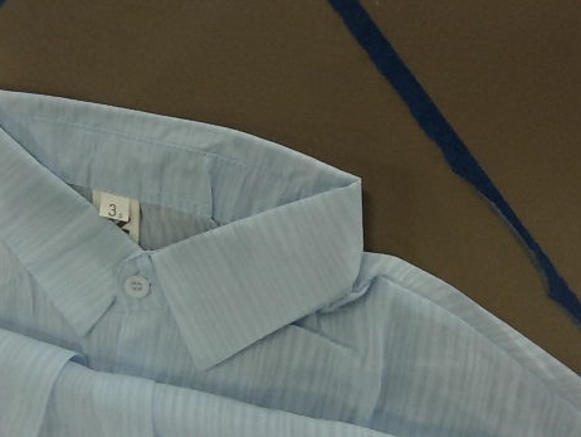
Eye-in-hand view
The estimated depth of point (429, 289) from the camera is 260 millimeters.
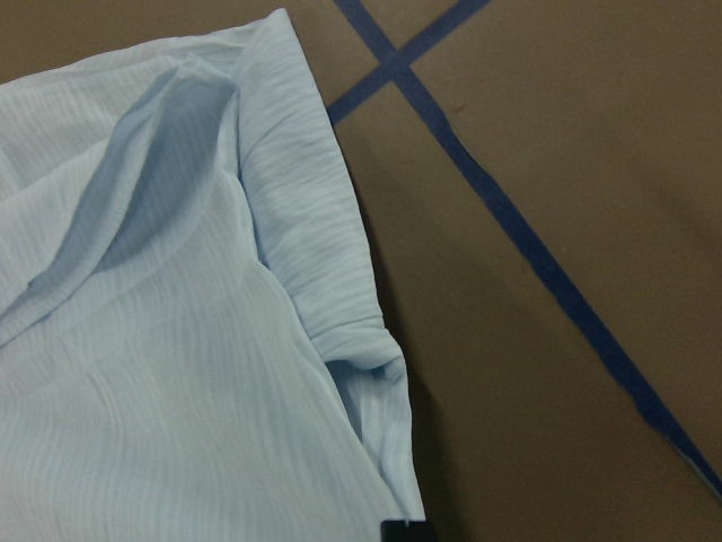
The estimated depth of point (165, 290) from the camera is 257 millimeters.
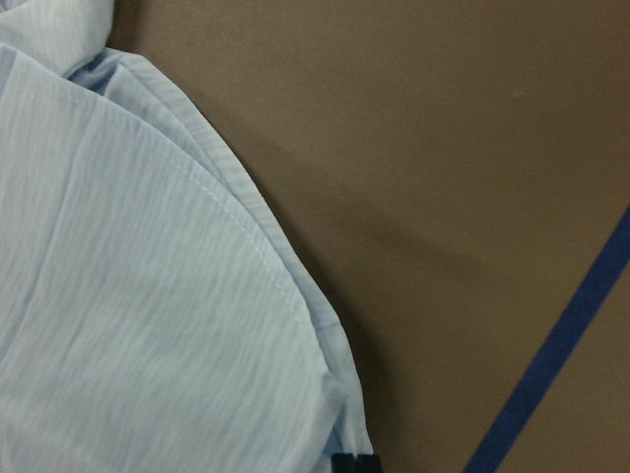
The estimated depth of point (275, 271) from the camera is 186 millimeters.
